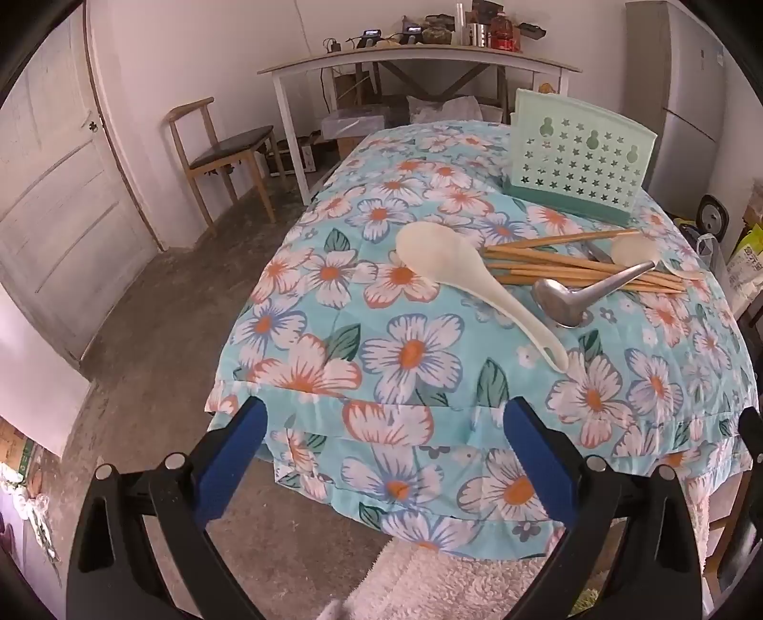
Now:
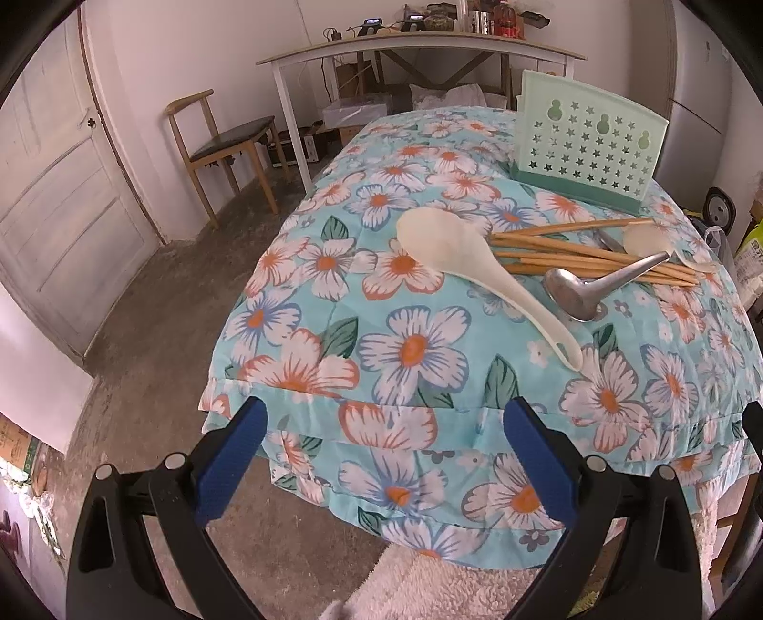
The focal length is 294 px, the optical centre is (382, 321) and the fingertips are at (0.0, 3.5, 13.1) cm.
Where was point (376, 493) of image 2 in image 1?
[377, 488]
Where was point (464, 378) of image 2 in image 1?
[458, 379]
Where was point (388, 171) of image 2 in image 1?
[387, 186]
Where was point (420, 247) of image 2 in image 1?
[418, 259]
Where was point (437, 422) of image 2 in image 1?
[434, 420]
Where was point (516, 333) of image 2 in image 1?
[506, 338]
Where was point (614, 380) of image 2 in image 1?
[599, 381]
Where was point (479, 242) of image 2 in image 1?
[473, 255]
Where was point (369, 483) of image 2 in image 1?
[371, 478]
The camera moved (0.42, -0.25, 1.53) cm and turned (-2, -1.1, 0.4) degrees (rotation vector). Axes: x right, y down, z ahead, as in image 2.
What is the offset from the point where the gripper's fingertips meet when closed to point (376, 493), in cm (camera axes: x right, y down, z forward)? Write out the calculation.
Same point in image 1: (377, 488)
Lens distortion: too large to triangulate
Estimated depth ≈ 15.5 cm
Right of the camera ≈ -0.3 cm
Down from the camera ≈ 10.4 cm
From the fingertips = (right, down, depth) - fingertips = (-0.3, 10.4, 15.5) - (0.0, 3.5, 13.1) = (-0.3, 6.9, 2.4) cm
Between the fingers? no
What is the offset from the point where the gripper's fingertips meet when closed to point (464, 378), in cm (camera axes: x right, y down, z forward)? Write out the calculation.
Same point in image 1: (458, 379)
Lens distortion: small
With the camera's turn undone = (458, 379) rotated by (2, 1.1, -0.4) degrees = (464, 368)
Disparity in y = 368 - 378 = -10 px
Pixels from centre = 368 - 321 = 47 px
Depth = (focal length × move down - pixels from centre × move ahead) / disparity = (294 × (-0.25) - 47 × 1.53) / (-10) = (-73.5 - 71.91) / (-10) = -145.41 / (-10) = 14.5 cm
Right of the camera ≈ 4.3 cm
Down from the camera ≈ 2.9 cm
From the fingertips = (right, down, depth) - fingertips = (4.3, 2.9, 14.5) - (0.0, 3.5, 13.1) = (4.3, -0.6, 1.4) cm
Between the fingers? maybe
